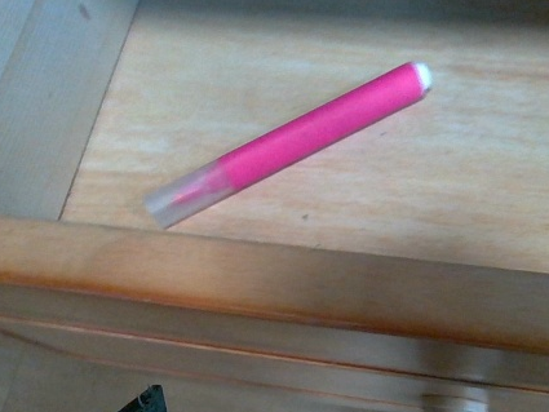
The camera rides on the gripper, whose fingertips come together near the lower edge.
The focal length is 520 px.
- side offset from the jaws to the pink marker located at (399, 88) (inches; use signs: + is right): 0.9
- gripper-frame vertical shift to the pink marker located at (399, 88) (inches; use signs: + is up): 1.3
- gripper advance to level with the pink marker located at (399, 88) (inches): 6.0
